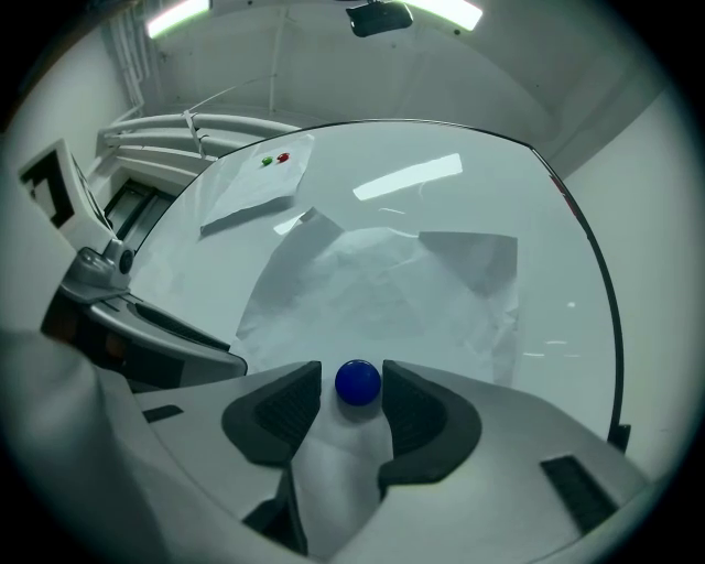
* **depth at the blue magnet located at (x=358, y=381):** 9.9cm
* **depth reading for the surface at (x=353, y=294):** 12.8cm
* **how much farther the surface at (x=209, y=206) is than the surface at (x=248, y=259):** 10.8cm
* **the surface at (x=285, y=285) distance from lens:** 14.3cm
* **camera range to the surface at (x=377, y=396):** 9.1cm
